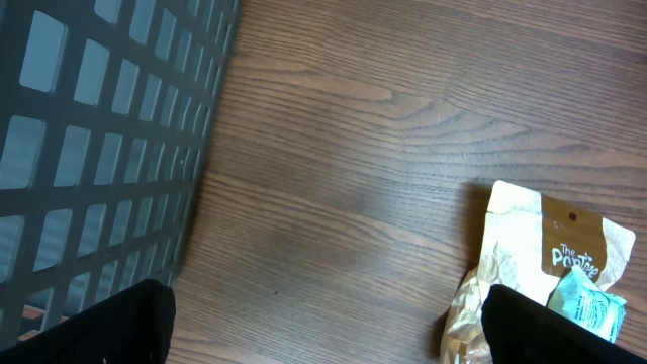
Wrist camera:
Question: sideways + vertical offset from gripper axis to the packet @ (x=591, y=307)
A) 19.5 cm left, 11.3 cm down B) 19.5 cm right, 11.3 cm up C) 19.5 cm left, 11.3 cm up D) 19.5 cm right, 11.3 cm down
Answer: D

